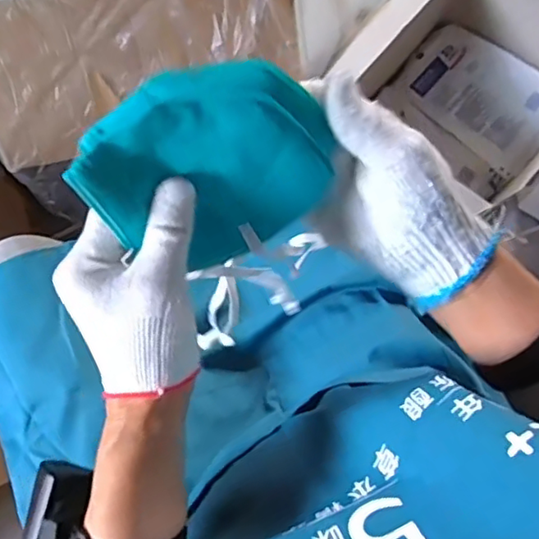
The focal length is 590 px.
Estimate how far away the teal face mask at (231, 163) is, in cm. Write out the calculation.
Edge pixels: (118, 239), (300, 85)
True span ≈ 13.0 cm
Span in the image = √((300 − 118)² + (239 − 85)²) = 238 px
Distance = focal length × true span / span in the image = 590 × 13.0 / 238 = 32.2 cm
